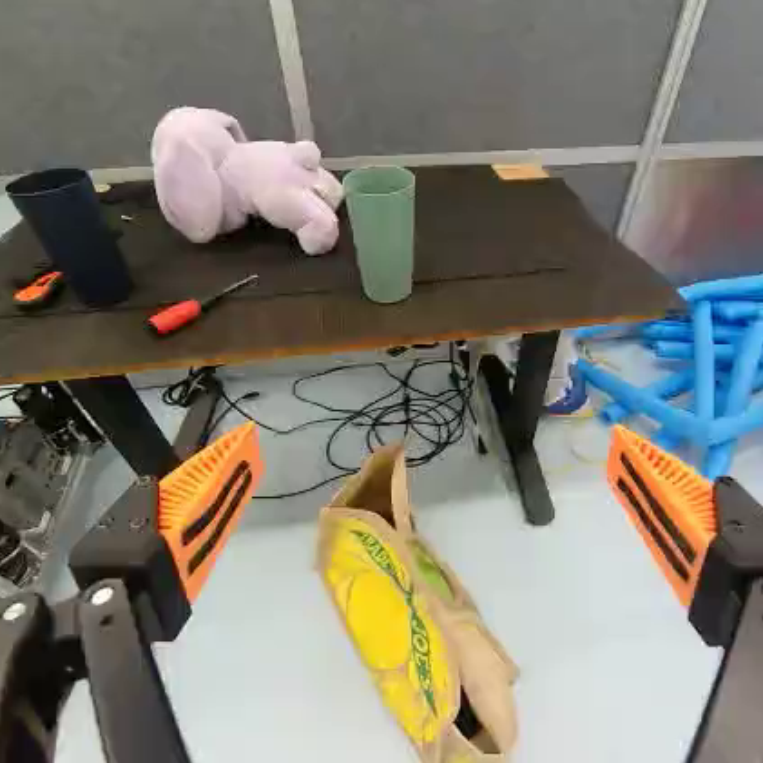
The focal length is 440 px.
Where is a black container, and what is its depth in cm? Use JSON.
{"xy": [58, 203], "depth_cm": 49.7}
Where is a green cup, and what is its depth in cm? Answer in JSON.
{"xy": [376, 247], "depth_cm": 54.9}
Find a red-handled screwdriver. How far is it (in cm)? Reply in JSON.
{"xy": [183, 312], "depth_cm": 55.5}
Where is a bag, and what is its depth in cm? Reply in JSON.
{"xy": [441, 669], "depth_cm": 63.0}
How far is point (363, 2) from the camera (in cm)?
79.4
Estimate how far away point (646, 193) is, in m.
1.196
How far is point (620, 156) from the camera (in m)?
1.100
